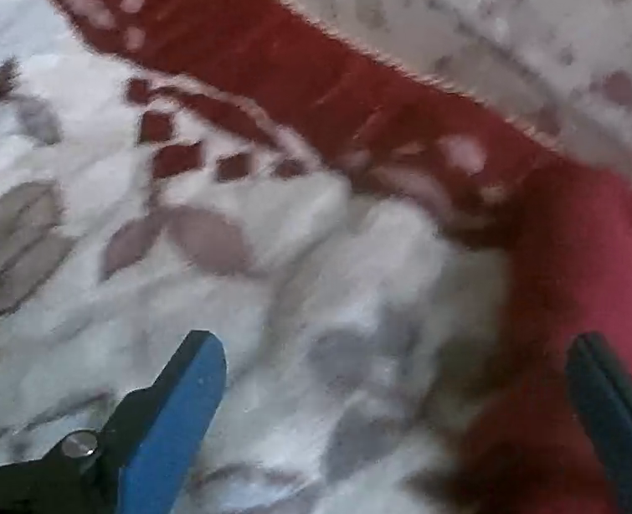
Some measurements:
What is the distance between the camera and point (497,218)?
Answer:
Close to 0.247 meters.
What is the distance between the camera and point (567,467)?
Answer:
Close to 0.134 meters.
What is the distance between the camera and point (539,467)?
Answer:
Close to 0.139 meters.
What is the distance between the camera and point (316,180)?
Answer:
Close to 0.256 meters.
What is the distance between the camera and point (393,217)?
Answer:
Close to 0.220 meters.
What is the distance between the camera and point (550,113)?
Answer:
Close to 0.305 meters.
